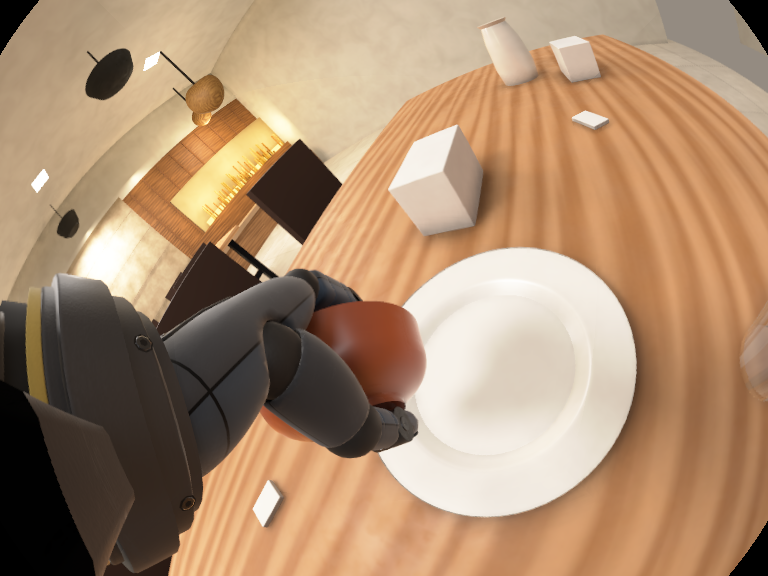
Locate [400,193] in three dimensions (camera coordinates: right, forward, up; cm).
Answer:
(2.0, 32.1, 11.7)

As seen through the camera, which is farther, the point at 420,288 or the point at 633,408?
the point at 420,288

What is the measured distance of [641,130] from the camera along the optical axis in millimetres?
214

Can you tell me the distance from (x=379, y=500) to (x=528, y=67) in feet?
2.965

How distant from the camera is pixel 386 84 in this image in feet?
11.750

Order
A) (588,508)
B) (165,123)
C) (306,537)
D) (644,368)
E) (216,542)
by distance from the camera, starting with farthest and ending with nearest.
(165,123) → (216,542) → (306,537) → (644,368) → (588,508)

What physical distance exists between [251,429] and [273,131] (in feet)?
21.095

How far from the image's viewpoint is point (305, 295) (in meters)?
0.097

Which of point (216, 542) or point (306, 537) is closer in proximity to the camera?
point (306, 537)

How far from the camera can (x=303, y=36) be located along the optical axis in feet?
9.837

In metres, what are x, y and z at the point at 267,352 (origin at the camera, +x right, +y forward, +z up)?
(-0.030, 0.064, -0.017)

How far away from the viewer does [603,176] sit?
0.232m

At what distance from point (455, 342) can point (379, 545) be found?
0.672ft

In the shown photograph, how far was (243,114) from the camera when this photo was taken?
4.498 metres

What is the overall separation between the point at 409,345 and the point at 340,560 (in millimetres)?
246

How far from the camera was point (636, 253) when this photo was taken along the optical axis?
169 millimetres

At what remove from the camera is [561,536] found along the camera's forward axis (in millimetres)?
96

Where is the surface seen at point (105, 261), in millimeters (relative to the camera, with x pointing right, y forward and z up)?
(-4394, 2631, 418)

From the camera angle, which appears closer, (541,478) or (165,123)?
(541,478)

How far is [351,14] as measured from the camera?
2.561 m

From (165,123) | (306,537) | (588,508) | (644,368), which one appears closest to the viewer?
(588,508)

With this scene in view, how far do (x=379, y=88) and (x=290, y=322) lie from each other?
16.129 ft

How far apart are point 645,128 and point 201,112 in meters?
4.094
